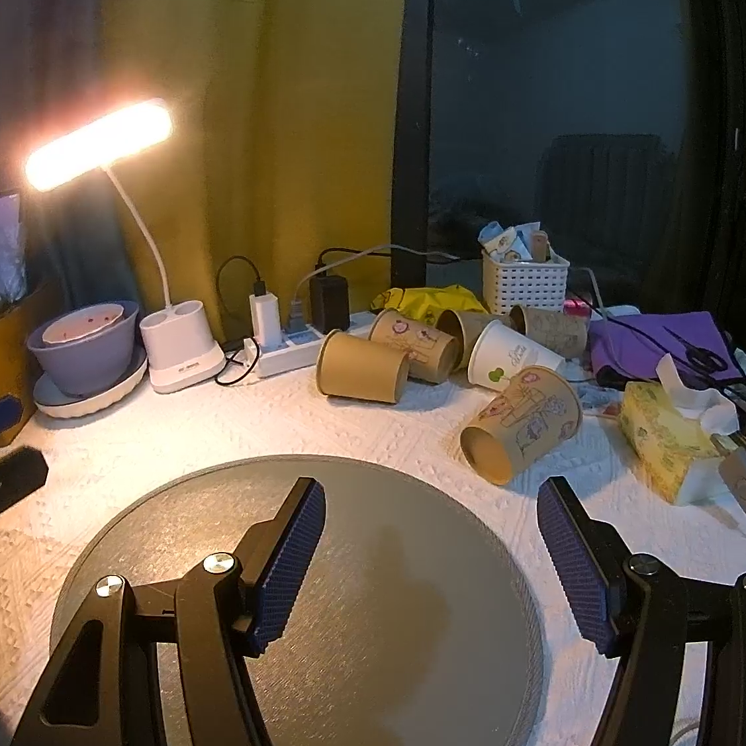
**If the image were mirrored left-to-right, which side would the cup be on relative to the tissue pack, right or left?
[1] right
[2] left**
1

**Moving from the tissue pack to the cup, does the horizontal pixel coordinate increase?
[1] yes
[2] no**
2

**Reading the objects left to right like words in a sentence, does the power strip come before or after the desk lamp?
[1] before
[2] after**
2

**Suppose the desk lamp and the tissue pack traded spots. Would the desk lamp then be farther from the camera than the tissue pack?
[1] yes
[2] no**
2

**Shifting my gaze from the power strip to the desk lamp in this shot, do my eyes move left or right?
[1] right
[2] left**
2

